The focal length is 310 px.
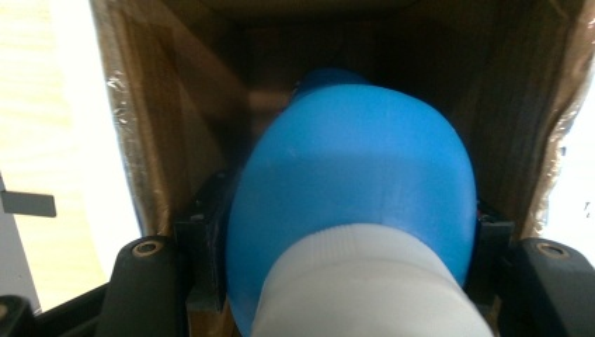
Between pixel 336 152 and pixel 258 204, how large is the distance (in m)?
0.021

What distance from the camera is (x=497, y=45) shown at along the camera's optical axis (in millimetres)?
96

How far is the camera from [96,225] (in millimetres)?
271

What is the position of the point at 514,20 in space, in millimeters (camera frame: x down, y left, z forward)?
(-43, -63, 88)

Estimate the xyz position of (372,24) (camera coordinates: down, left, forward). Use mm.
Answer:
(-103, -53, 215)

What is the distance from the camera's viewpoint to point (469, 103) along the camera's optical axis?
99mm

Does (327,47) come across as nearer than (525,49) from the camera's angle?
No

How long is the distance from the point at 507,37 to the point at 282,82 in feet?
0.525

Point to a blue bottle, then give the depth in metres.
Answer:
(358, 160), 0.064 metres

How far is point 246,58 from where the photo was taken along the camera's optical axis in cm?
21.4

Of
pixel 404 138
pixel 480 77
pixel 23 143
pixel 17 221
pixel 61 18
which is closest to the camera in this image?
pixel 404 138

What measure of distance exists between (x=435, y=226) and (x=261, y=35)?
197 mm

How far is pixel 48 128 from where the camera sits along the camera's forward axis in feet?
0.803

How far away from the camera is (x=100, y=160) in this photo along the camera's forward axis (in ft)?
0.811

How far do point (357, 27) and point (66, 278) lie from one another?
345mm

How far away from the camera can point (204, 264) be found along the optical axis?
7.2 cm

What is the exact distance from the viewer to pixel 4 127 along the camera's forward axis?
24.6 cm

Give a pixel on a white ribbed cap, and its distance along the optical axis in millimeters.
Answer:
[365, 288], 46 millimeters
